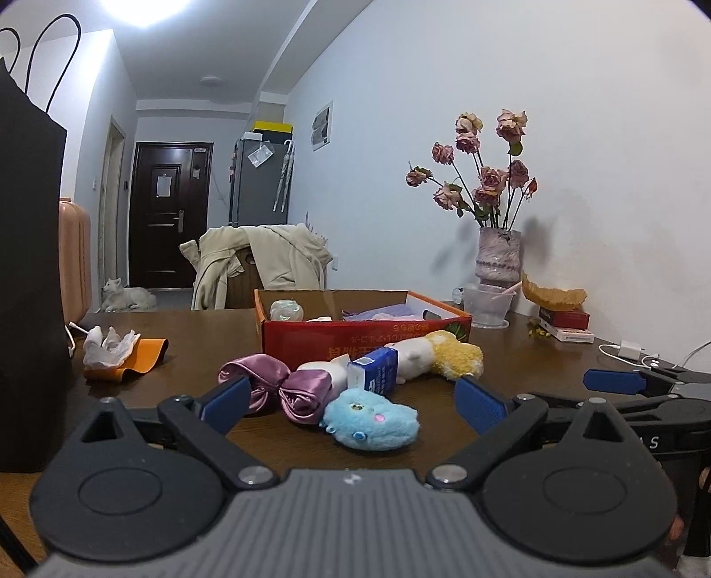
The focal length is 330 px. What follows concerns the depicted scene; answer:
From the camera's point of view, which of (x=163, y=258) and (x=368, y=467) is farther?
(x=163, y=258)

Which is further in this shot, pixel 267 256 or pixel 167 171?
pixel 167 171

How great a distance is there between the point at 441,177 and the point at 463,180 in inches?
5.18

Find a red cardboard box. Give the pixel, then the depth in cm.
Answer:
(355,339), 44.9 cm

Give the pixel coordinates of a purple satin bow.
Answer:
[275,389]

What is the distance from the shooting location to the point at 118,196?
3.219 m

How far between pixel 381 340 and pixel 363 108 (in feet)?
5.703

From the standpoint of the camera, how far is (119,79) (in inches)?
88.57

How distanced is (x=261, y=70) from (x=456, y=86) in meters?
2.891

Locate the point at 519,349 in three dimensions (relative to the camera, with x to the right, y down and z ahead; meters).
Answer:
(0.316, 0.102, 0.577)

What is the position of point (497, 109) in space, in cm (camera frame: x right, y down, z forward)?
(48.2, -63.1, 91.3)

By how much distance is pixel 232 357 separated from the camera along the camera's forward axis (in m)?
0.459

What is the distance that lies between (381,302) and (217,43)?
3.186 m

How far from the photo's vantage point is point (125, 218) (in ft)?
12.024

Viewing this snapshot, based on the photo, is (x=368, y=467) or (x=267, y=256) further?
(x=267, y=256)

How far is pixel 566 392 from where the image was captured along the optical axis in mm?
394

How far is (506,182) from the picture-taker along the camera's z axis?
764mm

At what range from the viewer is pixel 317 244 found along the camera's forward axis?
1.310 meters

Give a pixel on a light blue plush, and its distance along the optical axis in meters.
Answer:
(373, 424), 0.266 meters

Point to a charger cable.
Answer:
[630, 348]

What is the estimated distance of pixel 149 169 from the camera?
12.358 ft

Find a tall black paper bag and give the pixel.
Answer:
[26, 267]
